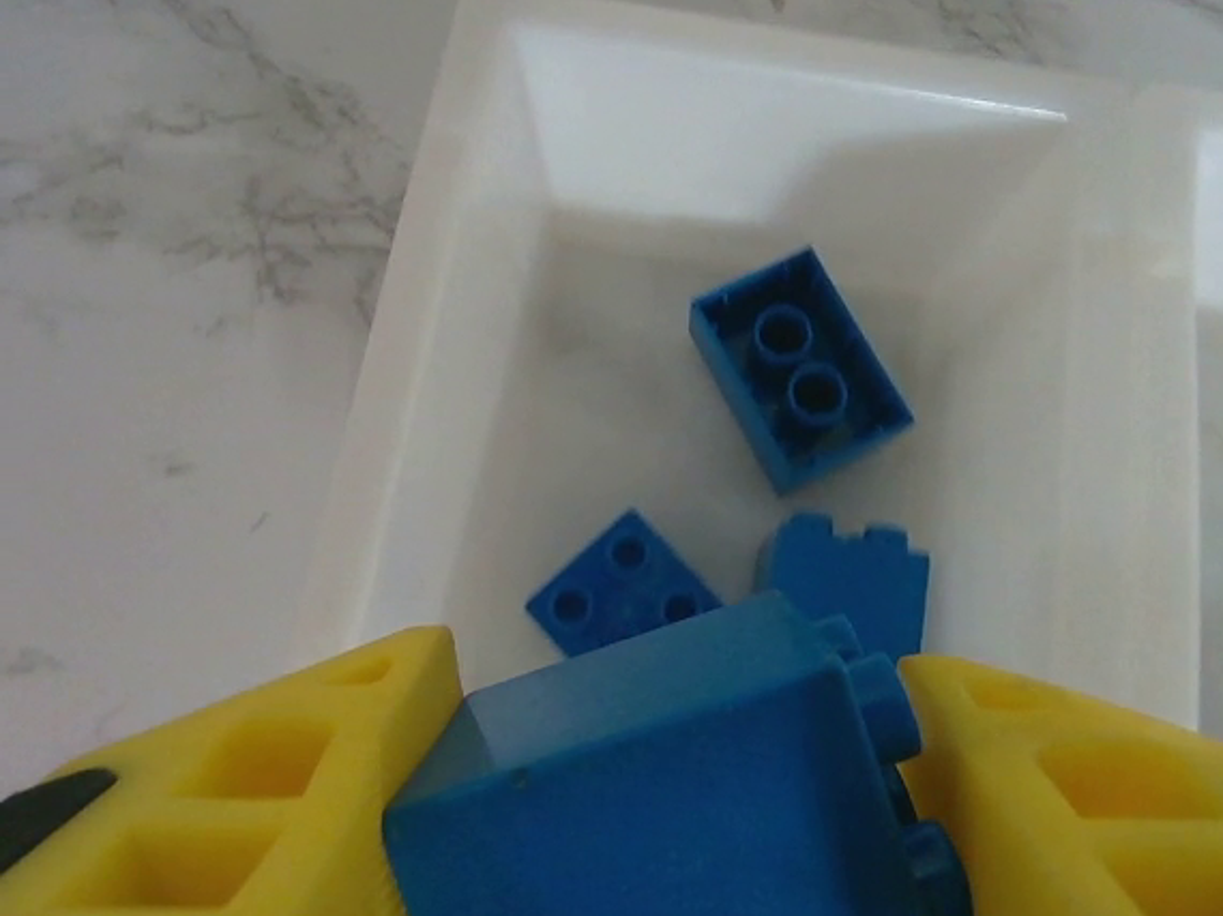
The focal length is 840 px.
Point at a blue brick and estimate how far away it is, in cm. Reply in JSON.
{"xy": [670, 788], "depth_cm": 6.5}
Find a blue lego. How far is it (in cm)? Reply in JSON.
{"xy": [803, 380], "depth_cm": 18.7}
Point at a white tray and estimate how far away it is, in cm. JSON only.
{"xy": [623, 155], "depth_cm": 17.7}
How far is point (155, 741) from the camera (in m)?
0.069
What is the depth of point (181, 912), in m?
0.049
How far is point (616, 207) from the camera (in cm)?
19.8
